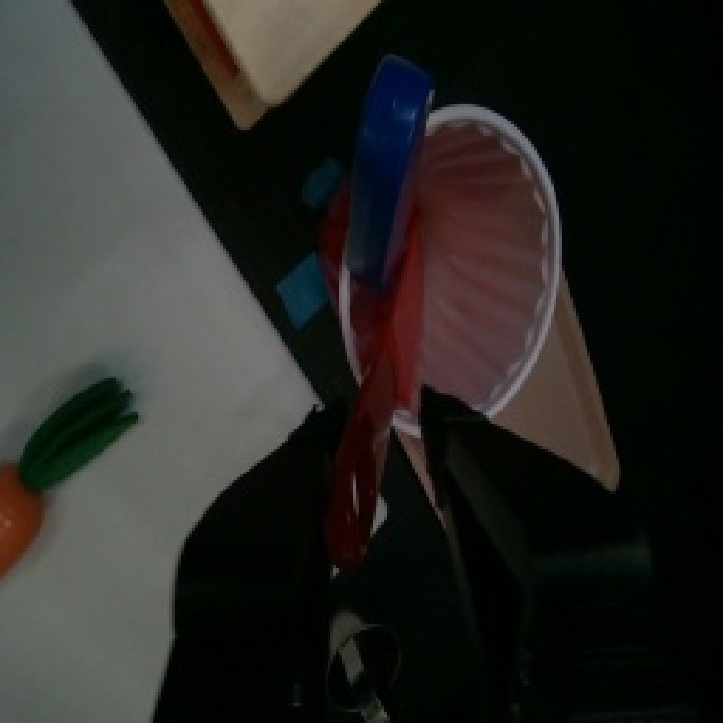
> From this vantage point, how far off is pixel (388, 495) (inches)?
Roughly 11.9 in.
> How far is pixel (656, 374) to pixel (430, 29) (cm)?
roughly 28.4 cm
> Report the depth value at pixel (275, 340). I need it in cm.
Maybe 26.2 cm.
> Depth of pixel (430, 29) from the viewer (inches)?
10.1 in.
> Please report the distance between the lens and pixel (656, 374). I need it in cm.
Approximately 37.1 cm.
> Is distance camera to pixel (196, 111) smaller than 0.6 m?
yes
